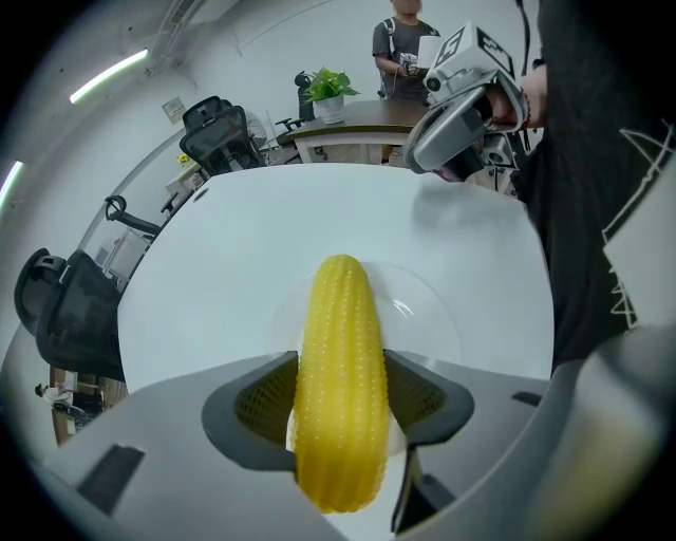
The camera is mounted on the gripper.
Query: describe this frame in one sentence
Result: A gripper holds a yellow corn cob over a white table with a clear plate on it, while another gripper device, office chairs and a person standing by a desk are visible beyond.
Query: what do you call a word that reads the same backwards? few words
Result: a palindrome
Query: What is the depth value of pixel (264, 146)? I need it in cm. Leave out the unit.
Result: 203.1
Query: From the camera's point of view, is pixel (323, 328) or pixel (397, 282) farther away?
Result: pixel (397, 282)
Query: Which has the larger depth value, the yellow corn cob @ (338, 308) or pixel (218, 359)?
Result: pixel (218, 359)
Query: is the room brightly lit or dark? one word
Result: Bright
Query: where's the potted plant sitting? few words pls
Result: on the brown-topped desk
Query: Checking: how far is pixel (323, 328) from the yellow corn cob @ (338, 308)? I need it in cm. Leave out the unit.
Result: 1.6
